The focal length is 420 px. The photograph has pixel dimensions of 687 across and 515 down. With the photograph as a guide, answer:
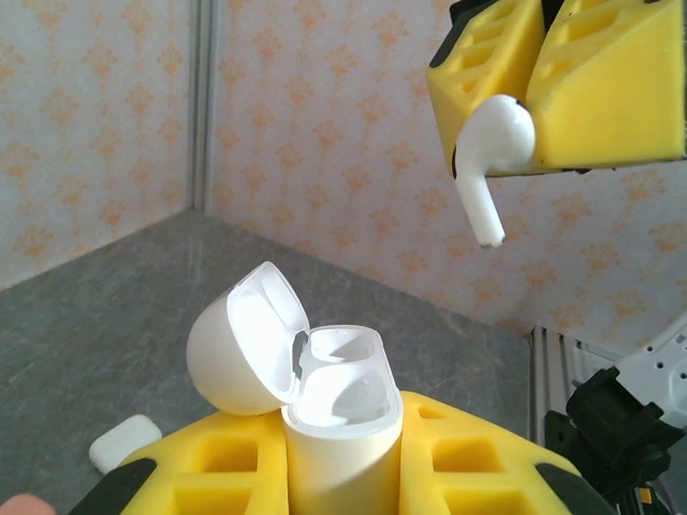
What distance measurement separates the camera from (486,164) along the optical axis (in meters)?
0.091

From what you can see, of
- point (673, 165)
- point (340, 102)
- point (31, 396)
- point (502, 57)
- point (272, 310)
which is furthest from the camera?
point (340, 102)

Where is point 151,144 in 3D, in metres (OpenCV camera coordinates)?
(-0.340, -0.208, 0.766)

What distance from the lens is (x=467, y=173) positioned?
3.61 inches

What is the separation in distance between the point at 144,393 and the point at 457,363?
423 mm

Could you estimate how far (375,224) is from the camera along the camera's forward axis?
31.37 inches

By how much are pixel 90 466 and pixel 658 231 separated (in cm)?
78.4

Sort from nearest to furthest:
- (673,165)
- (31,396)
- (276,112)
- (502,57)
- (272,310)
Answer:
(272,310) < (502,57) < (31,396) < (673,165) < (276,112)

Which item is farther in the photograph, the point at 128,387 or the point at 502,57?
the point at 128,387

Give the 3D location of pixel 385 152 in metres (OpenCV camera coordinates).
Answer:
(0.083, -0.184, 0.735)

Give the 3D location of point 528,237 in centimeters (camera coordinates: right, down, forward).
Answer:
(31.6, -3.5, 69.9)

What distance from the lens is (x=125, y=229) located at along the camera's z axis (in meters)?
0.774

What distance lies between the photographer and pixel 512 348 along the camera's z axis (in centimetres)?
68.2

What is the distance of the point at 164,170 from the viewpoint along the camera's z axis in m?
0.820

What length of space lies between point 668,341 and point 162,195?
819mm

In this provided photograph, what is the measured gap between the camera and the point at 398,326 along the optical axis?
2.206 feet

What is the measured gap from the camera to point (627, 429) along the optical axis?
386 mm

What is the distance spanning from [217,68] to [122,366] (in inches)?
22.46

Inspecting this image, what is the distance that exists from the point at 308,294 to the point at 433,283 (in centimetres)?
24.8

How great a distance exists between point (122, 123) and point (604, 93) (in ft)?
2.484

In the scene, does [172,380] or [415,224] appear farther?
[415,224]

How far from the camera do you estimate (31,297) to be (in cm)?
56.8

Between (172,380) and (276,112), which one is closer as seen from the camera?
(172,380)
